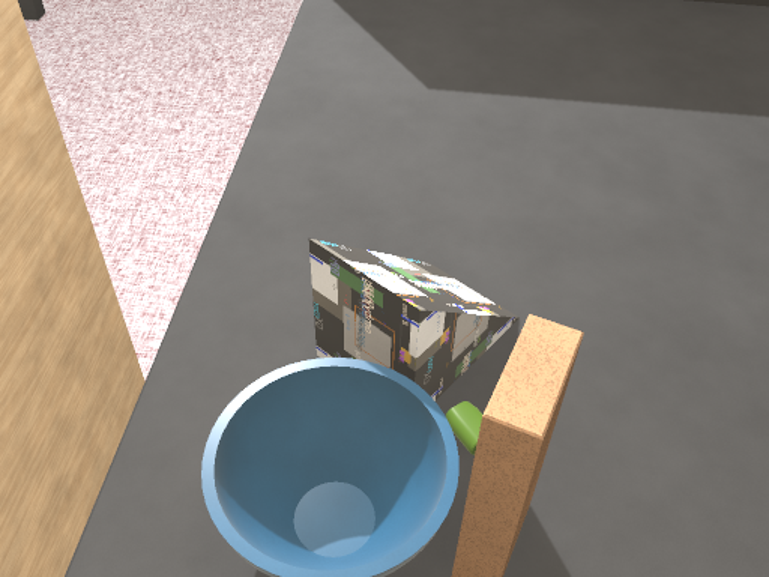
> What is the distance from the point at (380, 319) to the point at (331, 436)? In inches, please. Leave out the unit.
2.4
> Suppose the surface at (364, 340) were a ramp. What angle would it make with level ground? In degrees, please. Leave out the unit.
90
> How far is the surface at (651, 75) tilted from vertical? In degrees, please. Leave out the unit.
90
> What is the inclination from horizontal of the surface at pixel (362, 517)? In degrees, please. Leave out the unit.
0
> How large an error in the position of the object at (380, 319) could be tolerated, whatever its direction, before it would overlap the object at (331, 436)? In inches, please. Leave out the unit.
0.5
